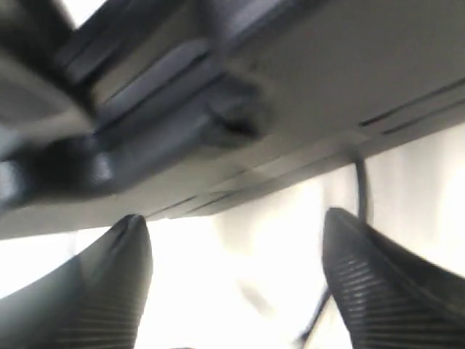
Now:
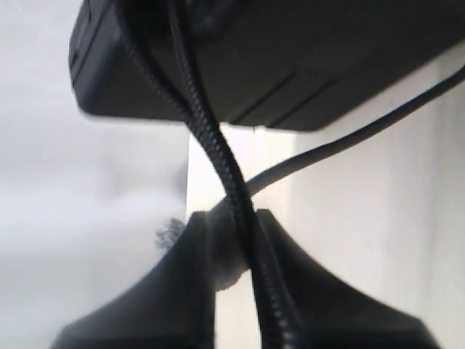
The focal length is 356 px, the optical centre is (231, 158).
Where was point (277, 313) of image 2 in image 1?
on the gripper
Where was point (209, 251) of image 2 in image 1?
on the gripper
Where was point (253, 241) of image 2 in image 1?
on the gripper
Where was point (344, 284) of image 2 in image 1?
on the gripper
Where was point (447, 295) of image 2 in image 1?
out of view
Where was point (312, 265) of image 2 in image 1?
on the gripper
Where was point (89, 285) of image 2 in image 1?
out of view
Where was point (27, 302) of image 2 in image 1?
out of view
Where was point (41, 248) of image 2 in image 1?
out of view
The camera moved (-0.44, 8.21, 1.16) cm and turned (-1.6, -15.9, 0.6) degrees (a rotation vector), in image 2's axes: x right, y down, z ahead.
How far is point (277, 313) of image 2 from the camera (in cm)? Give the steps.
Same point in image 1: it moves with the camera, so can't triangulate
Depth by eye ≈ 6.7 cm
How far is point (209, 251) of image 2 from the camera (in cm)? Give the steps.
Same point in image 1: it moves with the camera, so can't triangulate
Depth by eye ≈ 9.2 cm
